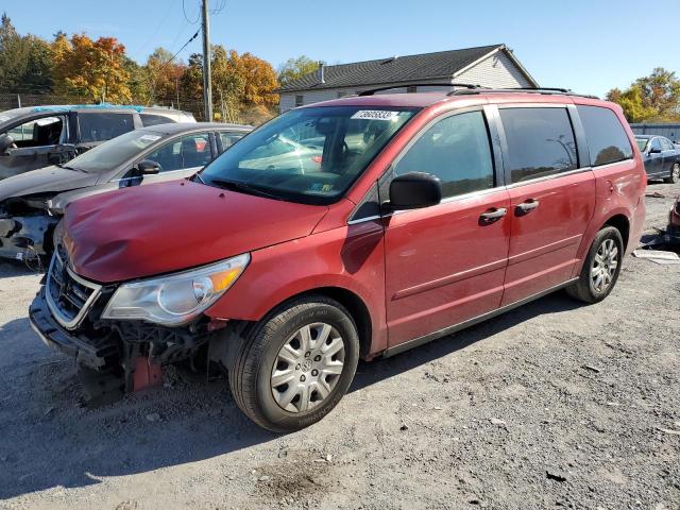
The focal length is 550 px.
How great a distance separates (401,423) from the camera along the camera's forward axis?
3.23 meters

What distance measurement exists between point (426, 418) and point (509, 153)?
199cm

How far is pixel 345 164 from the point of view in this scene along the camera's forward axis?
3.41 m

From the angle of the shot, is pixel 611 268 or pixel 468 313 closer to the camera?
pixel 468 313

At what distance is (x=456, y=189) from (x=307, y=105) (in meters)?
1.50

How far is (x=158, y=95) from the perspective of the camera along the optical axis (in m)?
54.7

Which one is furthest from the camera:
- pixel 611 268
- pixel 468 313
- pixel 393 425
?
pixel 611 268

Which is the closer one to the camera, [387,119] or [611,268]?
[387,119]

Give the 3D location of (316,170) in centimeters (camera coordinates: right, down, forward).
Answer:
(-15, -54, 349)

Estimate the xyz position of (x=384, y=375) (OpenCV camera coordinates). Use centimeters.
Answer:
(31, 85, 383)

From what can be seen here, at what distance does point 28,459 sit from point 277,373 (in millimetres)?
1365

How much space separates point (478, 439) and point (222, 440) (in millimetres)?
1445

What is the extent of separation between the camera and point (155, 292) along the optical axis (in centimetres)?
263

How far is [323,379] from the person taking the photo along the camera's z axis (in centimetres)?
313

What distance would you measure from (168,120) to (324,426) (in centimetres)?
745

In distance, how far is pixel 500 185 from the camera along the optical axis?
3.89 m

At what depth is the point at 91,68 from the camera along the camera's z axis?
46.3m

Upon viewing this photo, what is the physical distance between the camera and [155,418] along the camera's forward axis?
10.7 ft

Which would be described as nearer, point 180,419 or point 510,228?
point 180,419

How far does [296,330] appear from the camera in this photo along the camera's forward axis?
2.93 m

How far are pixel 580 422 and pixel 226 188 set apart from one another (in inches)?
104

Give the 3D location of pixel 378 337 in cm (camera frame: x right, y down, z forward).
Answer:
(24, 51, 335)

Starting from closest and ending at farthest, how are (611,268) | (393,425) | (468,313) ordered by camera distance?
(393,425)
(468,313)
(611,268)
